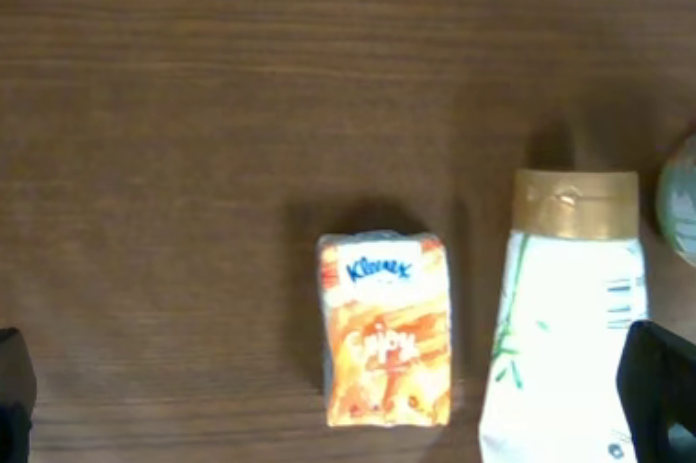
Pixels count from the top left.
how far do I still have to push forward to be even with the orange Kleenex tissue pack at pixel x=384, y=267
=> 13 centimetres.
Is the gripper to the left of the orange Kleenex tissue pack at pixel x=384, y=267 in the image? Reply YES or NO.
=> YES.
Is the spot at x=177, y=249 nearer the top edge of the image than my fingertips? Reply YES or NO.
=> YES.
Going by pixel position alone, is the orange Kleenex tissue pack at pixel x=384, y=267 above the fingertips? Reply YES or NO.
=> YES.
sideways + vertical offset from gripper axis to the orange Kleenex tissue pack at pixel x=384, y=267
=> 2 centimetres to the right and 8 centimetres down.
